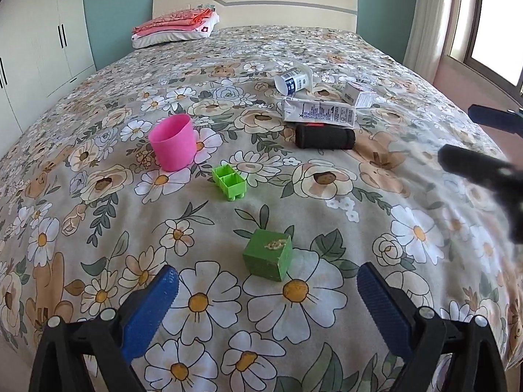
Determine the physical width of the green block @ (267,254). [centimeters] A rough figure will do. about 4 centimetres
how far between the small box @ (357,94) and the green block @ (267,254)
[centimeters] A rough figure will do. about 39 centimetres
